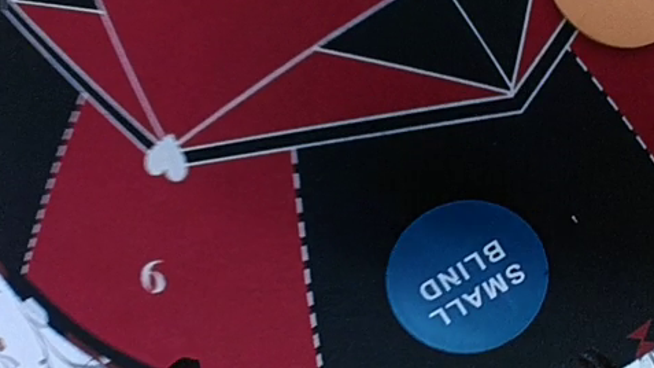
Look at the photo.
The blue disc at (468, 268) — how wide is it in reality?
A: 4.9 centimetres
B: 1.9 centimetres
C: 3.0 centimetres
A: 4.9 centimetres
